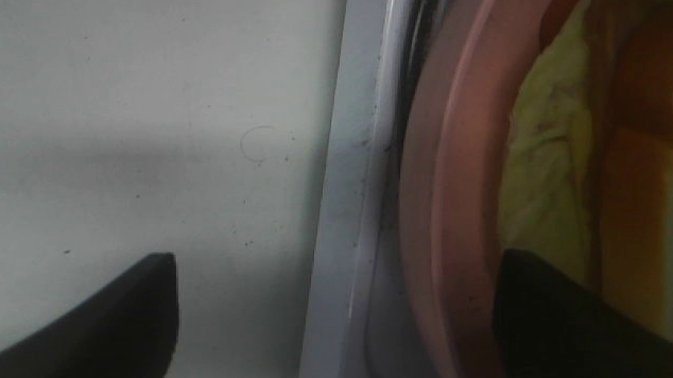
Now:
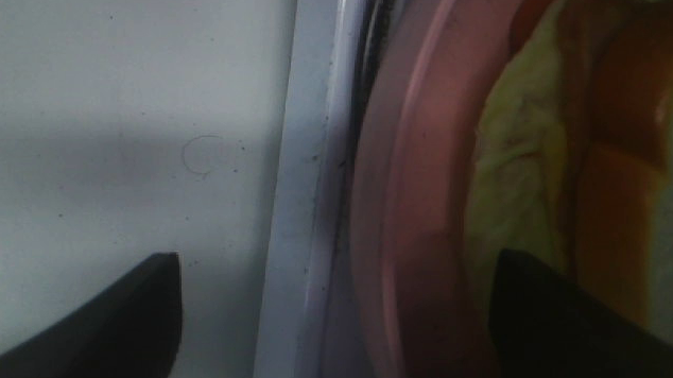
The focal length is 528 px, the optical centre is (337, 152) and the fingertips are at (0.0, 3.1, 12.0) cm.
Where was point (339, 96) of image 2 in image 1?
[386, 87]
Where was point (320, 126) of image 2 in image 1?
[368, 115]
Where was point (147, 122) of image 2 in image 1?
[211, 114]
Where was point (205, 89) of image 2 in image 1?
[262, 84]
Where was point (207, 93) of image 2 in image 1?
[264, 88]
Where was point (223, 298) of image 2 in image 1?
[274, 277]
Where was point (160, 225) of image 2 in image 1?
[221, 208]
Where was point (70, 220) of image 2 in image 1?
[145, 201]
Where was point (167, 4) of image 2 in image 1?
[231, 7]
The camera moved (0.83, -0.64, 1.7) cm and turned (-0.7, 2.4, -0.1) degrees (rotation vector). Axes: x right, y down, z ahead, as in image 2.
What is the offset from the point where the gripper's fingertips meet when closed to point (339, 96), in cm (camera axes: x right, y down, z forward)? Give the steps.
Match in image 1: (386, 87)
Lens distortion: small
Corrected for the turn = (386, 87) rotated by (0.7, -2.4, 0.1) degrees = (364, 81)
Disparity in x = 364 − 339 = 25 px
Pixels from centre = 364 − 337 = 27 px
Depth = (focal length × move right − pixels from centre × move ahead) ÷ disparity = (528 × 0.83 − 27 × 1.7) ÷ 25 = (438.24 − 45.9) ÷ 25 = 392.34 ÷ 25 = 15.7 cm
Right of the camera = (x − centre x) × depth ÷ focal length = (339 − 337) × 15.7 ÷ 528 = 0.1 cm
Down from the camera = (y − centre y) × depth ÷ focal length = (96 − 152) × 15.7 ÷ 528 = -1.7 cm
Offset = (right, down, depth) − fingertips = (0.1, -1.7, 15.7) − (0.0, 3.1, 12.0) = (0.1, -4.8, 3.7) cm
Is that point where the fingertips would close? no
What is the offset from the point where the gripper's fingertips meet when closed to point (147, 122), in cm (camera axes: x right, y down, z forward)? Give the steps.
Match in image 1: (211, 114)
Lens distortion: small
Corrected for the turn = (211, 114) rotated by (0.7, -2.4, 0.1) degrees = (187, 107)
Disparity in x = 187 − 147 = 40 px
Pixels from centre = 187 − 337 = -150 px
Depth = (focal length × move right − pixels from centre × move ahead) ÷ disparity = (528 × 0.83 − (-150) × 1.7) ÷ 40 = (438.24 − (-255)) ÷ 40 = 693.24 ÷ 40 = 17.3 cm
Right of the camera = (x − centre x) × depth ÷ focal length = (147 − 337) × 17.3 ÷ 528 = -6.2 cm
Down from the camera = (y − centre y) × depth ÷ focal length = (122 − 152) × 17.3 ÷ 528 = -1.0 cm
Offset = (right, down, depth) − fingertips = (-6.2, -1.0, 17.3) − (0.0, 3.1, 12.0) = (-6.2, -4.1, 5.3) cm
Is that point where the fingertips would close? no
